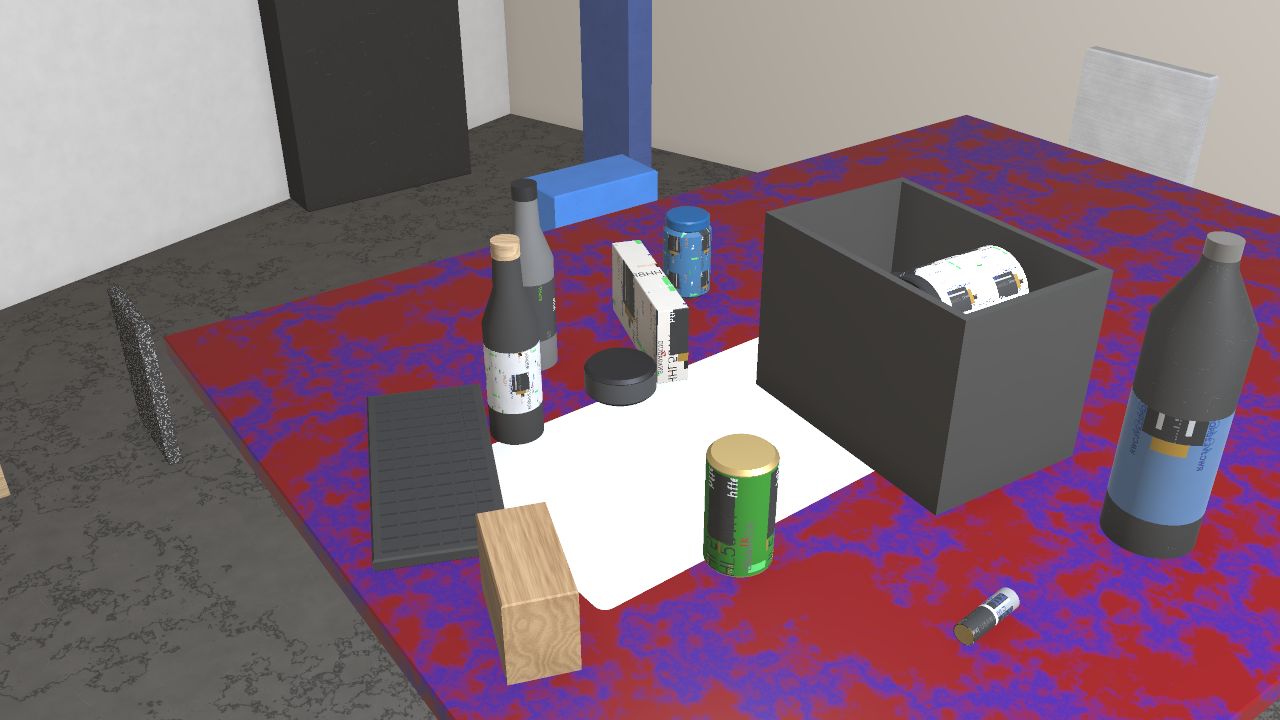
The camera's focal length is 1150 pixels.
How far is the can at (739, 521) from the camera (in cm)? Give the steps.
Real size ≈ 13.3 cm
Edges: (736, 577), (744, 434)
Size in pixels = √((744 - 736)² + (577 - 434)²) = 143 px
Depth = focal length · real size / size in pixels = 1150 · 13.3 / 143 = 107.0 cm
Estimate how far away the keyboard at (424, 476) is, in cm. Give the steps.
Real size ≈ 12.9 cm
Edges: (370, 483), (496, 469)
Size in pixels = √((496 - 370)² + (483 - 469)²) = 127 px
Depth = focal length · real size / size in pixels = 1150 · 12.9 / 127 = 116.8 cm
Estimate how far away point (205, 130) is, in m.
3.688
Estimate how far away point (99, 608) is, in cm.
222.2
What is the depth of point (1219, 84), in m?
3.226
